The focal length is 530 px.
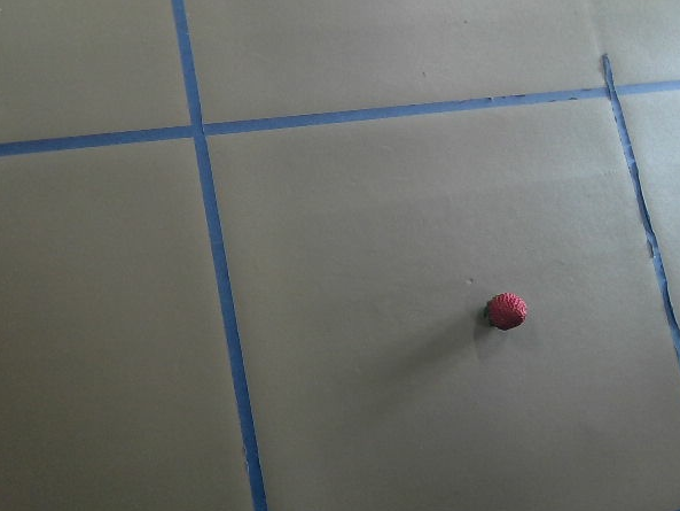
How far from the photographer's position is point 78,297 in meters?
0.392

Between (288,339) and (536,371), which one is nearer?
(288,339)

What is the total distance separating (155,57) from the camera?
0.434 m

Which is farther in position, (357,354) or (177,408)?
(357,354)

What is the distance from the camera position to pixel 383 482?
41.6 centimetres

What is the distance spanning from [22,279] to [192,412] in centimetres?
15.6

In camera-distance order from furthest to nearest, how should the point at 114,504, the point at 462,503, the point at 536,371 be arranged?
the point at 536,371 → the point at 462,503 → the point at 114,504

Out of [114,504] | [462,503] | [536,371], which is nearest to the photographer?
[114,504]

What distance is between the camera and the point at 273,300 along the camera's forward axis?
0.422 m

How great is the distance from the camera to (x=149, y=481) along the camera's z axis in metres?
0.381

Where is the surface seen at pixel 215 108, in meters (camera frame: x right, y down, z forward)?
(-0.102, -0.120, 0.437)

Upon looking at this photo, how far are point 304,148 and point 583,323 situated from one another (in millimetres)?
291

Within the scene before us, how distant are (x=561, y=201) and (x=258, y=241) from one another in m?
0.280

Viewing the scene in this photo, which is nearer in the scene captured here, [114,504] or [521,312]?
[114,504]

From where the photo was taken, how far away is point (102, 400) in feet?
1.259

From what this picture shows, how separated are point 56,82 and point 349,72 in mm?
235

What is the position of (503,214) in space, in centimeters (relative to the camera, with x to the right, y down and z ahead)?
(14.7, -3.7, 47.8)

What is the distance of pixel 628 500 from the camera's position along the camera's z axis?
0.457 metres

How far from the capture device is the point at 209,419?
397 mm

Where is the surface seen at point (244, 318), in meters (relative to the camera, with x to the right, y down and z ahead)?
(-0.074, 0.049, 0.415)

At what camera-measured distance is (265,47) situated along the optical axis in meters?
0.456

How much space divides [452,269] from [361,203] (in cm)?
9.6

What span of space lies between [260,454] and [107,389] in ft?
0.399
